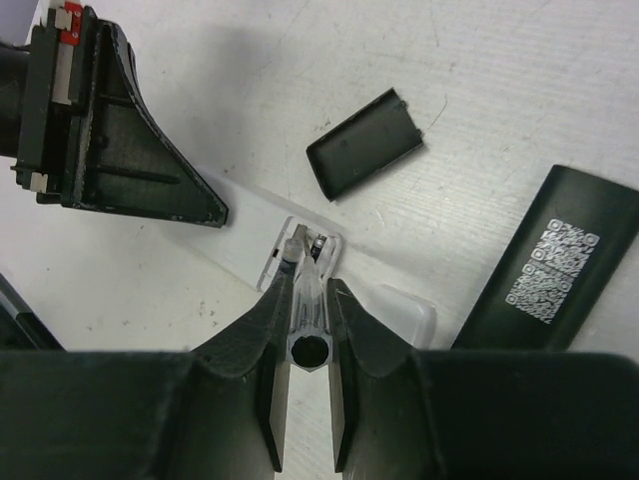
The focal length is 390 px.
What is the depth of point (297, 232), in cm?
23.1
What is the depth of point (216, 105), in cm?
29.7
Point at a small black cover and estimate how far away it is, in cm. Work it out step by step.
Location: (380, 134)
Edge pixels: (315, 173), (408, 115)
Size in pixels = sqrt((408 - 315)**2 + (173 - 115)**2) = 110 px
Real size ~ 6.2 cm
Distance = focal length * real size / size in pixels = 390 * 6.2 / 110 = 22.0 cm
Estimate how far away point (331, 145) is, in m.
0.235
